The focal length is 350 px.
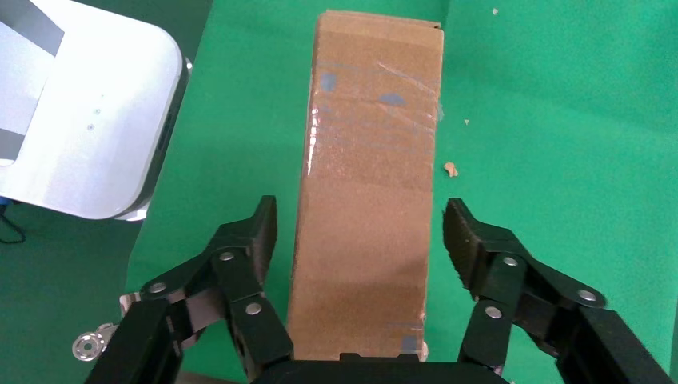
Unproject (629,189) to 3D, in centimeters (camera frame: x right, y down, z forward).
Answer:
(31.0, -0.7, 37.1)

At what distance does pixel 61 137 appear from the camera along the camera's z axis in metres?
0.359

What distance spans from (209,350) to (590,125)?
0.458 meters

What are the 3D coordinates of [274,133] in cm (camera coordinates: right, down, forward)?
(-7.0, -6.6, 36.7)

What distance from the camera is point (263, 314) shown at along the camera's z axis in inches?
3.42

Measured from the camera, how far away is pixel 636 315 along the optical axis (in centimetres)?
35.7

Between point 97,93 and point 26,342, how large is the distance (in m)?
0.264

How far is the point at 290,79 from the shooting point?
0.373 meters

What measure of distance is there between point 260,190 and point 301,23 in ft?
0.615

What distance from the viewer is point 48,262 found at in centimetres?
35.9

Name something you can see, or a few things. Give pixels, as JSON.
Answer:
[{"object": "cardboard box", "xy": [372, 193]}]

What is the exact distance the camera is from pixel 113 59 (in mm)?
368

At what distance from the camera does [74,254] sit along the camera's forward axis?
0.360 meters

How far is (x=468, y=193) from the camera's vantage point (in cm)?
36.6

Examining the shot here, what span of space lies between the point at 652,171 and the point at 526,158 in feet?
0.457
